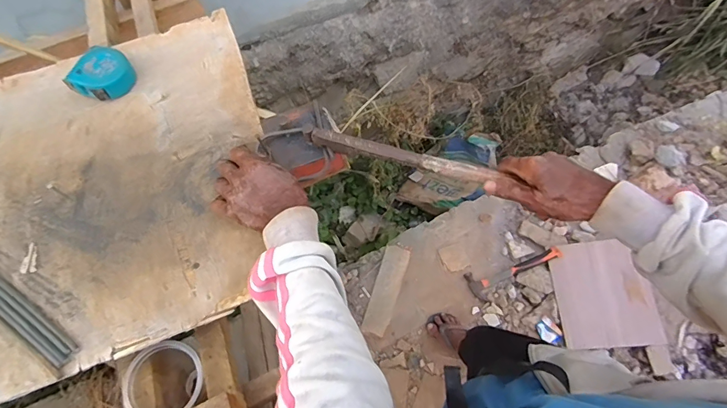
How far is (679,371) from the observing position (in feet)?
4.118

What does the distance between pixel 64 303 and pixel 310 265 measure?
32.9cm

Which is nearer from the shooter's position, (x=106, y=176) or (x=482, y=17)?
(x=106, y=176)

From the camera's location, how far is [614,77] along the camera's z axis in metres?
2.407

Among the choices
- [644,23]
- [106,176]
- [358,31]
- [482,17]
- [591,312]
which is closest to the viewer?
[106,176]

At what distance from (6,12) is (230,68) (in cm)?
88.4

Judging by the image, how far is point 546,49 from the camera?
2.092 meters

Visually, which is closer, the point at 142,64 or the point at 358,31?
the point at 142,64

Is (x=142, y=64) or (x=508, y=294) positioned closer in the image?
(x=142, y=64)

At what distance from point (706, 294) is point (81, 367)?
0.670 m

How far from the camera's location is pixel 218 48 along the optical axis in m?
0.674

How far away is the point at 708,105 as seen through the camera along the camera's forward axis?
1766 millimetres

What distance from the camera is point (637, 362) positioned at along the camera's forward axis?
129.5cm

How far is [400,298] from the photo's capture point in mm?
1464

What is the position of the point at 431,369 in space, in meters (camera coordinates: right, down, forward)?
(0.225, 0.547, 1.373)

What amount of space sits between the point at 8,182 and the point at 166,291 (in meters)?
0.310

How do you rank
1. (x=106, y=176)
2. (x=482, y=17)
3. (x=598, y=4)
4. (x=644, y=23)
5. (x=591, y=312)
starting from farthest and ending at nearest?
(x=644, y=23) > (x=598, y=4) > (x=482, y=17) > (x=591, y=312) > (x=106, y=176)

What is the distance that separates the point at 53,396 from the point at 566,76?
109.71 inches

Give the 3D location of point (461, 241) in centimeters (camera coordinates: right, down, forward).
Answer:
(37.1, 14.3, 156.4)

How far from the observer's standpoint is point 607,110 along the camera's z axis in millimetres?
2366

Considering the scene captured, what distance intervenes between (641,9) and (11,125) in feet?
8.718

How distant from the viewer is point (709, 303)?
40.6 cm

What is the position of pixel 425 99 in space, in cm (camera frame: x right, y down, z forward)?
(27.7, -46.8, 184.9)
